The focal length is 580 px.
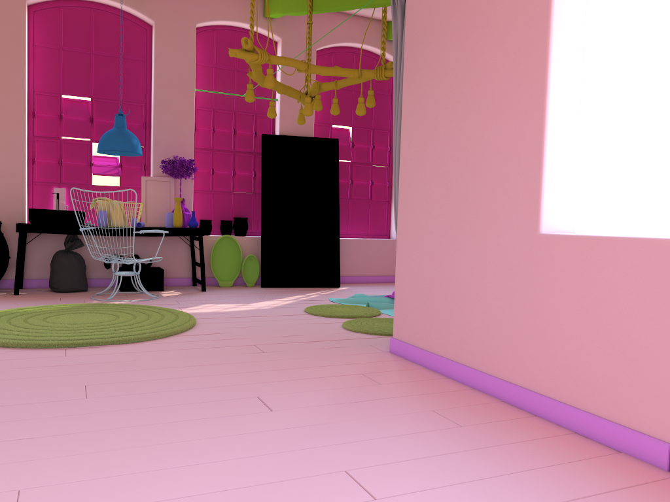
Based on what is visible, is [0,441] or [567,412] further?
[567,412]

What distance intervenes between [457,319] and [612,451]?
1.25 m

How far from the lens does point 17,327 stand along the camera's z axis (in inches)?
180

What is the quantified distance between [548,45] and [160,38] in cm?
617

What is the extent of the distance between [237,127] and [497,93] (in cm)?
578

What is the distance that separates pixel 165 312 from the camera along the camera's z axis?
5.45m

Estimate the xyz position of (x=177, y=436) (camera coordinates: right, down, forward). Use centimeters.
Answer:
(-68, 77, 251)

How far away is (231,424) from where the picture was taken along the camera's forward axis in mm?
2675

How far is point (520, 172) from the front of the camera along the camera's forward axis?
3084mm

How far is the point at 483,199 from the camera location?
336cm

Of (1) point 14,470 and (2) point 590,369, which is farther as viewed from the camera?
(2) point 590,369

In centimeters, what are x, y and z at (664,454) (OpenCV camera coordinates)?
(131, 79, 232)

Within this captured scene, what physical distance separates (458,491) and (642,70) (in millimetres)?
2606

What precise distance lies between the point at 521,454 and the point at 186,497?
1371 millimetres

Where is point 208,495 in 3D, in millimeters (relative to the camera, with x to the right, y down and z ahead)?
(-432, 814, 1982)

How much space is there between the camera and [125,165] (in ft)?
25.8

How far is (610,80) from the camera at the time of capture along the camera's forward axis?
3198 mm

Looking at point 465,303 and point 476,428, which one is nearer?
point 476,428

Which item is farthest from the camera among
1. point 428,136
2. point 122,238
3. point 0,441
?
point 122,238

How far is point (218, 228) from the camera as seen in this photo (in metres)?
8.45

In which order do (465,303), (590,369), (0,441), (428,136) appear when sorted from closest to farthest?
1. (0,441)
2. (590,369)
3. (465,303)
4. (428,136)

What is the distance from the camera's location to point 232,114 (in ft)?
27.6

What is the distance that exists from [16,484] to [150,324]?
113 inches
